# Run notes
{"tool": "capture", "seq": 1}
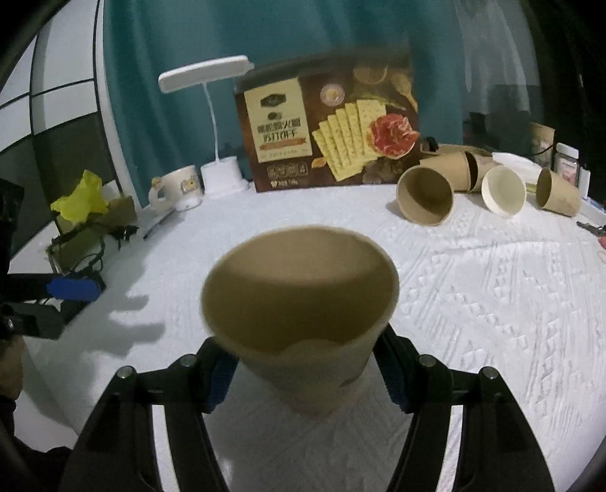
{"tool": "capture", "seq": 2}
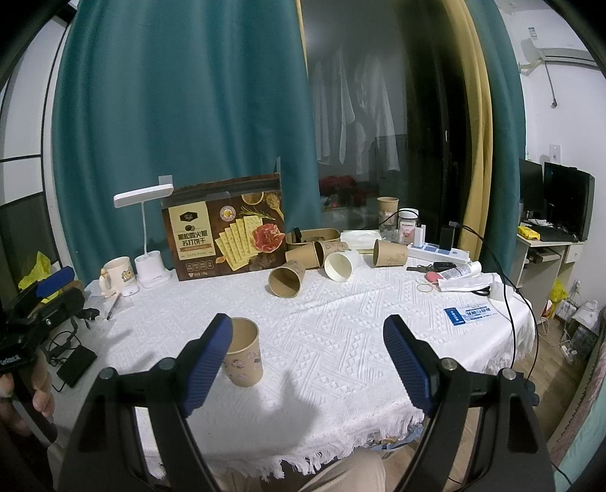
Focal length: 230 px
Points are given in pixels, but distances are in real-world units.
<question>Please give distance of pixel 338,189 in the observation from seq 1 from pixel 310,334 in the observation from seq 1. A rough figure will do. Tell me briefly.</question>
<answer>It's about 32 cm.</answer>
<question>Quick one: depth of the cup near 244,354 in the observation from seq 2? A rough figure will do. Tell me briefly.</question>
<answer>Approximately 26 cm.</answer>
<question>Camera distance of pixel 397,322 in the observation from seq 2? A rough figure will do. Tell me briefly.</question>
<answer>Its depth is about 10 cm.</answer>
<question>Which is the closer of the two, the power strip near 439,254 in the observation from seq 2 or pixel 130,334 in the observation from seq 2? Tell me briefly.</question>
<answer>That's pixel 130,334 in the observation from seq 2.</answer>
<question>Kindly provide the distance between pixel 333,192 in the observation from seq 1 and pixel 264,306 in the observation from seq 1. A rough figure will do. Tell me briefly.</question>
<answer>Straight line: 32 cm.</answer>
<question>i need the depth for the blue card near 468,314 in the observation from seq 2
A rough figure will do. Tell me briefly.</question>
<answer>Roughly 37 cm.</answer>
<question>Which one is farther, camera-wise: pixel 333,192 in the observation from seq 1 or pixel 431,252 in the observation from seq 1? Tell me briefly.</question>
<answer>Pixel 333,192 in the observation from seq 1, it's more distant.</answer>
